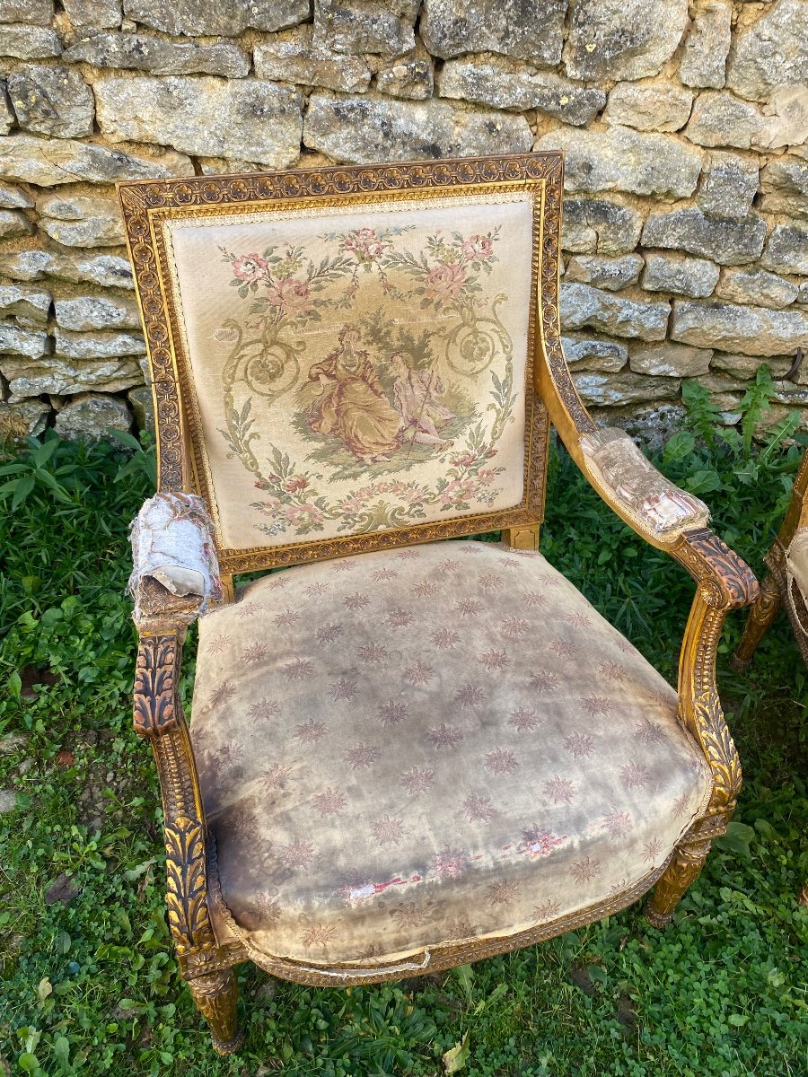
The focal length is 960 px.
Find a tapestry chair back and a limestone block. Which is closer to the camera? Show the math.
Tapestry chair back: pixel (349, 351), depth: about 116.2 cm
Limestone block: pixel (406, 129), depth: about 152.5 cm
Compare the depths: 116.2 < 152.5
Closer to the camera: tapestry chair back
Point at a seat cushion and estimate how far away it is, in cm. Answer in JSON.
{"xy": [427, 752], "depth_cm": 102.1}
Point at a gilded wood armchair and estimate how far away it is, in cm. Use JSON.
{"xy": [384, 631], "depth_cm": 114.7}
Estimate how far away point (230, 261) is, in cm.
108.3
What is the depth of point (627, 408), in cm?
196.3
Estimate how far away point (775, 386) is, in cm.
191.6
